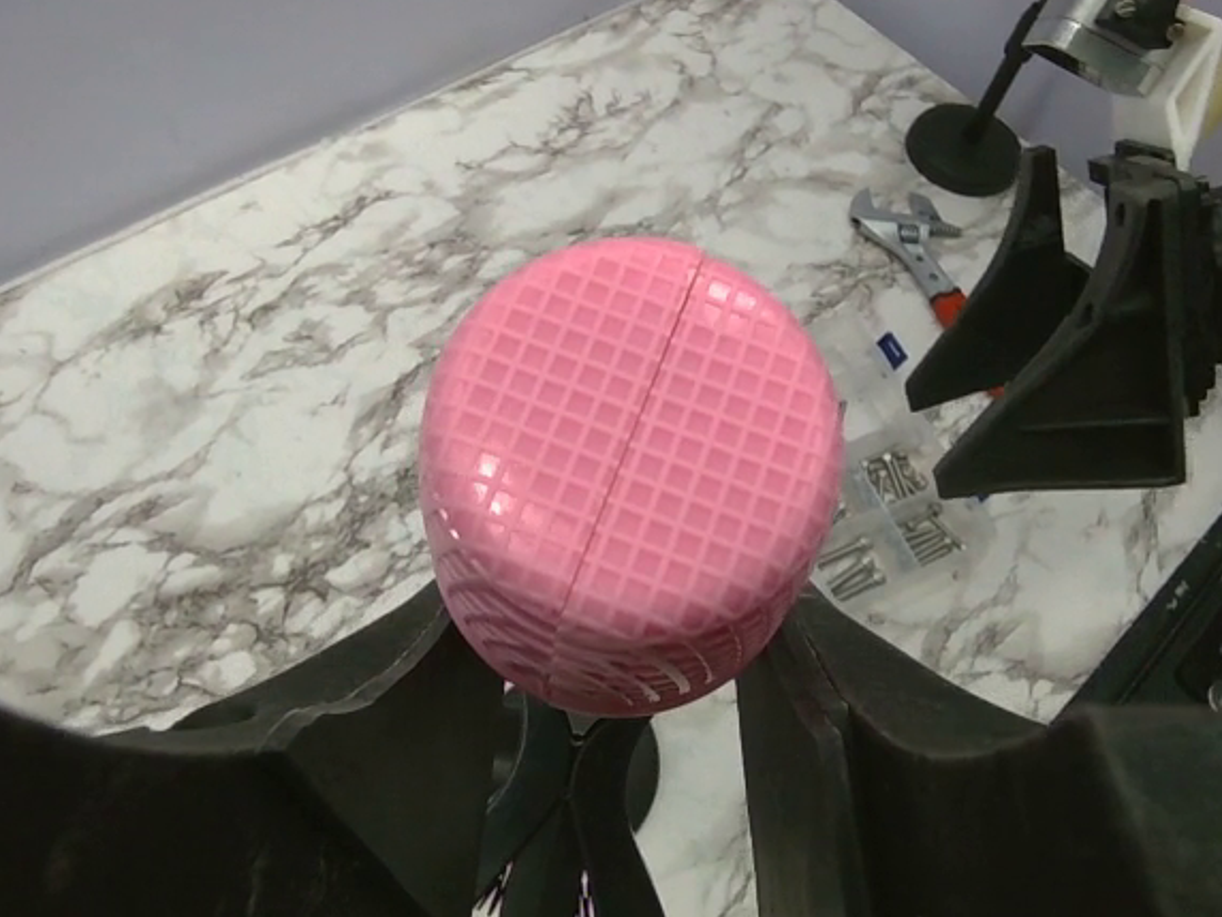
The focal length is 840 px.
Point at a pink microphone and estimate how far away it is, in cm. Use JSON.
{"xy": [631, 434], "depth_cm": 7.9}
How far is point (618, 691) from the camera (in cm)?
9.2
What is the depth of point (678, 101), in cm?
77.6
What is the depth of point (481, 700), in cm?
11.9
